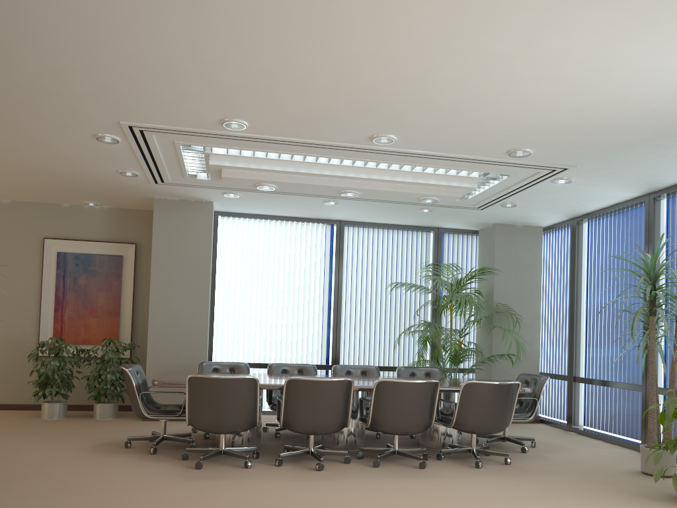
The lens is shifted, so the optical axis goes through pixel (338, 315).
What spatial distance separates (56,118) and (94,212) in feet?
12.6

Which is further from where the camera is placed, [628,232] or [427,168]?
[628,232]

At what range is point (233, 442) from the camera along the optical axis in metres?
6.08

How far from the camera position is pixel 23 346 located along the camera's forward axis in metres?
8.47

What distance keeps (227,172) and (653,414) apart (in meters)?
4.88

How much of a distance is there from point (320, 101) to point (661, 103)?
2.54 m

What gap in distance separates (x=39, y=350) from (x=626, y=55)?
766 cm

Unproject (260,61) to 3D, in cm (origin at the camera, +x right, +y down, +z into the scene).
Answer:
(-52, -169, 388)

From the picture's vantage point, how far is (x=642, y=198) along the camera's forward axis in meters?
6.98

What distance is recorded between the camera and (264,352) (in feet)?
29.3

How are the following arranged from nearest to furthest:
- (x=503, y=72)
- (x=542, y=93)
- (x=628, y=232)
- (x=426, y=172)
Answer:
(x=503, y=72)
(x=542, y=93)
(x=426, y=172)
(x=628, y=232)

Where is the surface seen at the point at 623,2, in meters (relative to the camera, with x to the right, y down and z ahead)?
(1.50, -1.65, 3.07)

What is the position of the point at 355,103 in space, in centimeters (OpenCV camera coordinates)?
(13, -165, 452)

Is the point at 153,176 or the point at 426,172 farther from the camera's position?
the point at 153,176

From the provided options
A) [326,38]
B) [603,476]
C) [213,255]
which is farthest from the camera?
[213,255]

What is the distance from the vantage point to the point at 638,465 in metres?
6.04

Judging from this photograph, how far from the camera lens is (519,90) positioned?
4.18 metres

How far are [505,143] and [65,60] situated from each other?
3638mm

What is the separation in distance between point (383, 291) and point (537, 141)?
173 inches

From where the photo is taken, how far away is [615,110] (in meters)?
4.48

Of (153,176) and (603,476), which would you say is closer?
(603,476)

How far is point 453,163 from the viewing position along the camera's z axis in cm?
598

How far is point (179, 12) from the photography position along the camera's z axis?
3317mm
